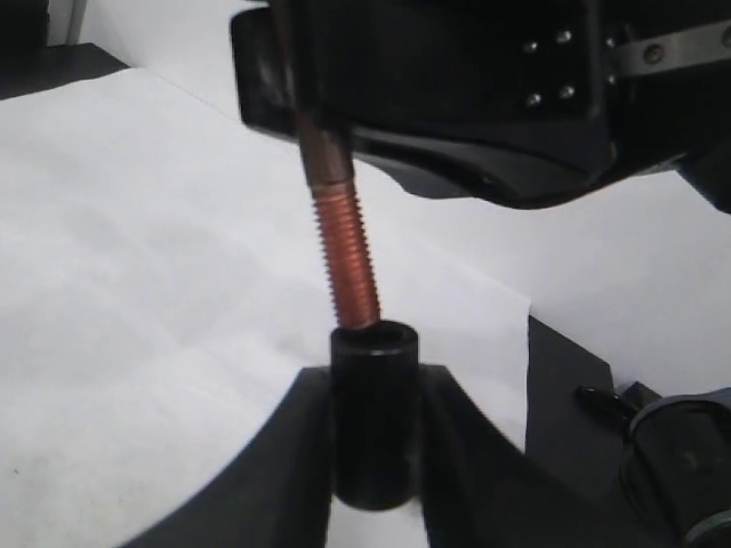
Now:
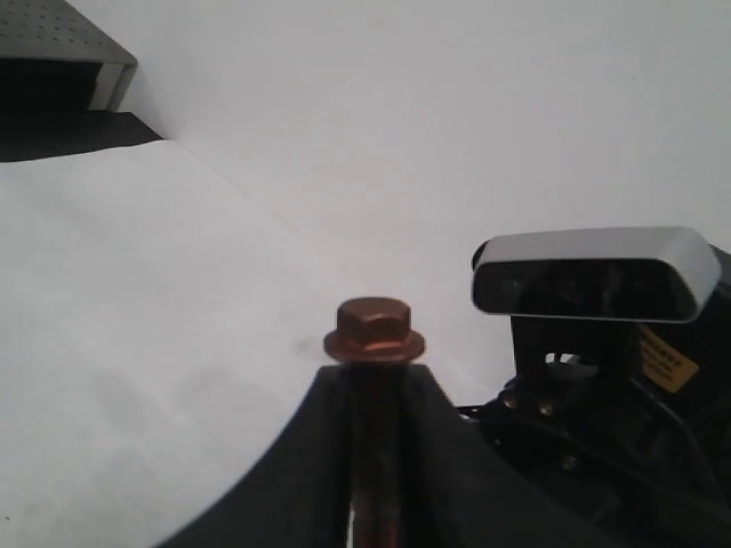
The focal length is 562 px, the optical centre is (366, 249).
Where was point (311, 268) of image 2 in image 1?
hidden
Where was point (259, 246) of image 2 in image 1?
[249, 169]
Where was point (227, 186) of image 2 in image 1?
[207, 111]
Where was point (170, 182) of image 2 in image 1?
[144, 111]
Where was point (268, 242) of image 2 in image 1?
[258, 164]
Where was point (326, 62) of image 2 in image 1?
out of view
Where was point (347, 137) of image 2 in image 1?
hidden
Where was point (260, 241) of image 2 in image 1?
[250, 164]
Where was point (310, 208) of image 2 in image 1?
hidden
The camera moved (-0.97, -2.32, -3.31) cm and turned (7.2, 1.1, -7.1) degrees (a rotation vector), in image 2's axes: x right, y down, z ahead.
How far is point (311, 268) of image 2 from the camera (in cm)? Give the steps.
Same point in image 1: hidden, so can't triangulate
Depth by eye ~ 72.9 cm
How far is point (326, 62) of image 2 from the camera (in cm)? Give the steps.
Same point in image 1: out of view, so can't triangulate
Depth by eye ~ 65.8 cm
